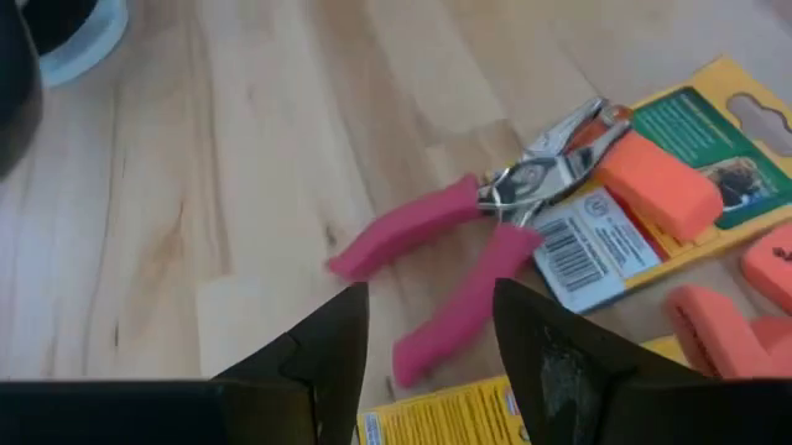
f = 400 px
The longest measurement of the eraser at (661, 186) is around 2 inches.
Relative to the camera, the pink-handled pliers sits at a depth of 6 inches.
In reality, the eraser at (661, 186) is 1 inch wide.
